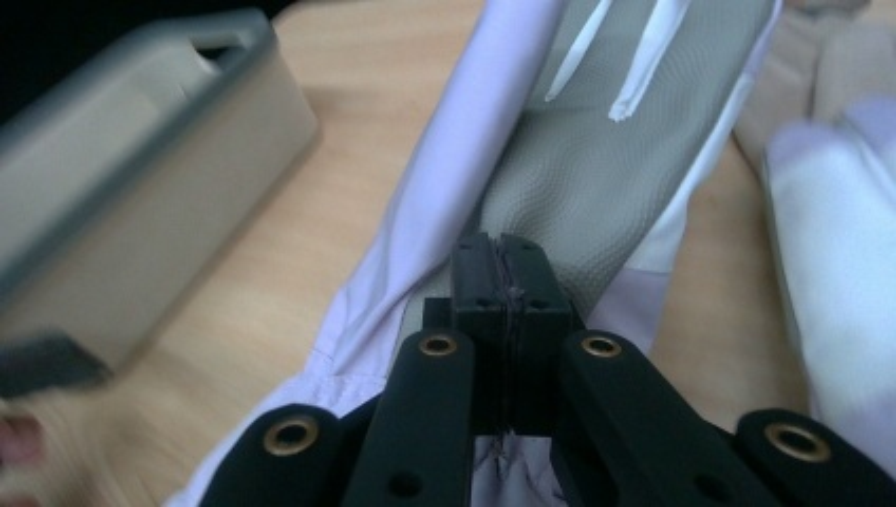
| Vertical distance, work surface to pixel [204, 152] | 5.9cm |
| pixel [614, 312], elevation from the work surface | 3.2cm |
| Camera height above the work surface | 18.2cm |
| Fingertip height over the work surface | 9.1cm |
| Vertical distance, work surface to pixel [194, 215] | 3.6cm |
